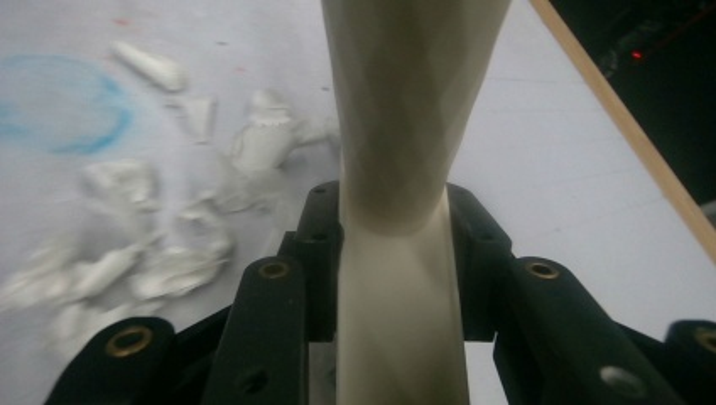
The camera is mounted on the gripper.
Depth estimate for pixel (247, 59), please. about 0.184 m
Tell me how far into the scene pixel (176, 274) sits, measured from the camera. about 0.123 m
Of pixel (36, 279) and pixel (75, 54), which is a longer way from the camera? pixel (75, 54)
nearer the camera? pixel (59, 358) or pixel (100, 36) pixel (59, 358)
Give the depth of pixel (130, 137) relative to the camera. about 0.142 m
